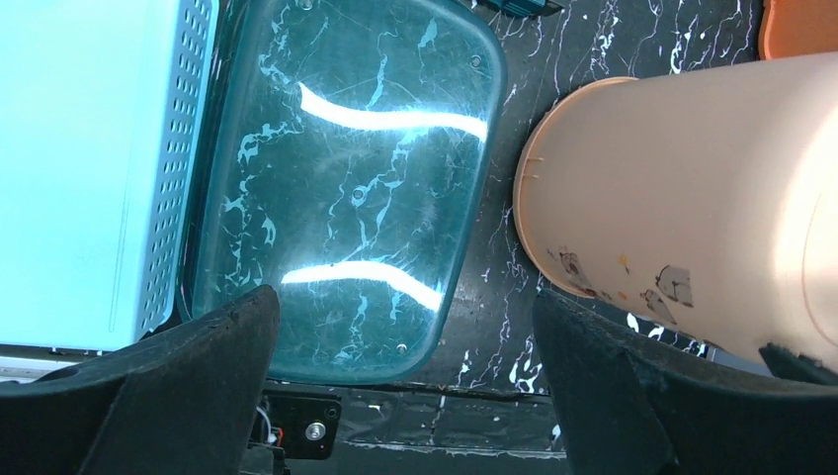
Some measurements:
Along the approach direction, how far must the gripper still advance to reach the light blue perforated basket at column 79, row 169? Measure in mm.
126
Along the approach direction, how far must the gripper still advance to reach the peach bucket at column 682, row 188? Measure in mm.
119
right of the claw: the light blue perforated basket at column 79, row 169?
No
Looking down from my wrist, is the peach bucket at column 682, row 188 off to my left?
No
